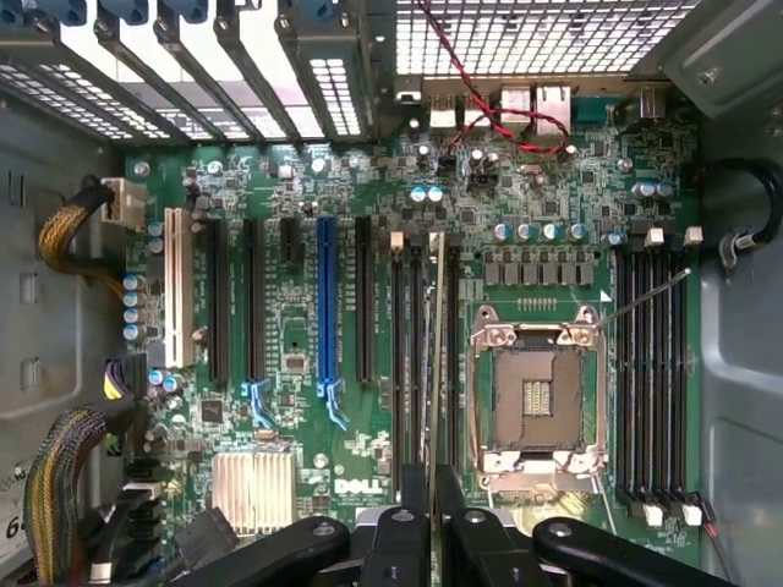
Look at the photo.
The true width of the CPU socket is 77 millimeters.
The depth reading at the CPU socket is 268 millimeters.
